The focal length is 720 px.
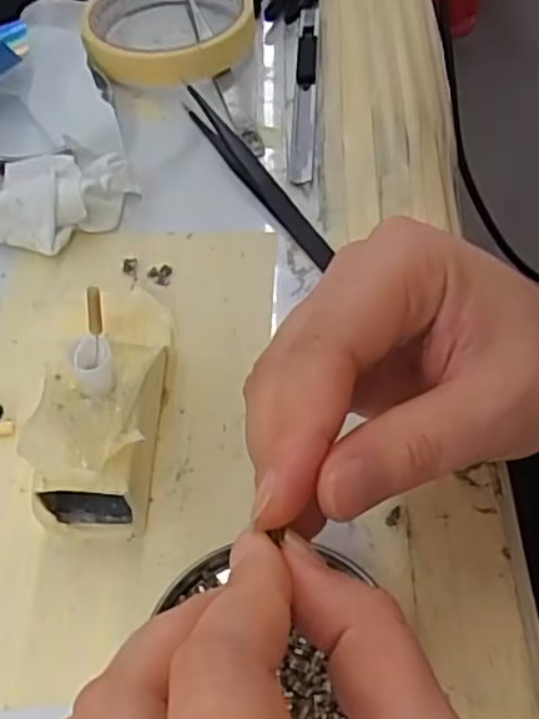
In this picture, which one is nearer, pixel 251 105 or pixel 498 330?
pixel 498 330

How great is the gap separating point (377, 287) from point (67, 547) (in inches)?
5.48

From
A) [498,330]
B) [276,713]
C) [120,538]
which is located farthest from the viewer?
[120,538]

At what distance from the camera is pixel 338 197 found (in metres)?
0.34

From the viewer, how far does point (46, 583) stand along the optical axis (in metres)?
0.23

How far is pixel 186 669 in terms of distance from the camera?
0.12m

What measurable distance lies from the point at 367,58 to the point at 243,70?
6.4 centimetres

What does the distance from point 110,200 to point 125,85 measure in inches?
3.65

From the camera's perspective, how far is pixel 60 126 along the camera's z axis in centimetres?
36.1

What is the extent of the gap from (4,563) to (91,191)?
0.16 m

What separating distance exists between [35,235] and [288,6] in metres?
0.21

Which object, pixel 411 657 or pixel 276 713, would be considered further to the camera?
pixel 411 657

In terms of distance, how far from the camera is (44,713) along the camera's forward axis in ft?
0.69

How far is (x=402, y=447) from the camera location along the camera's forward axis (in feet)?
0.54

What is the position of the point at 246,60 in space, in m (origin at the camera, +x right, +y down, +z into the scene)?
(-0.012, -0.156, 0.400)

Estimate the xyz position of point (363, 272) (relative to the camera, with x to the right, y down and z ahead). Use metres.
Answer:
(0.023, -0.021, 0.181)

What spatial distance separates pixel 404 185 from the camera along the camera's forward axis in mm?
343

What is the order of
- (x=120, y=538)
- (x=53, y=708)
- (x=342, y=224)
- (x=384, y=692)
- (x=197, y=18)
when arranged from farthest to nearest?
(x=197, y=18)
(x=342, y=224)
(x=120, y=538)
(x=53, y=708)
(x=384, y=692)

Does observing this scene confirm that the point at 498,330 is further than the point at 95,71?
No

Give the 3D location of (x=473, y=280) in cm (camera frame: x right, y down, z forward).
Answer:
(5.3, -2.0, 18.8)

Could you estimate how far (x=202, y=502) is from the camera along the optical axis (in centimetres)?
25.1

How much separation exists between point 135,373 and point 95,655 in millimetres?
91

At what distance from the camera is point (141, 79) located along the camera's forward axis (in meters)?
0.38
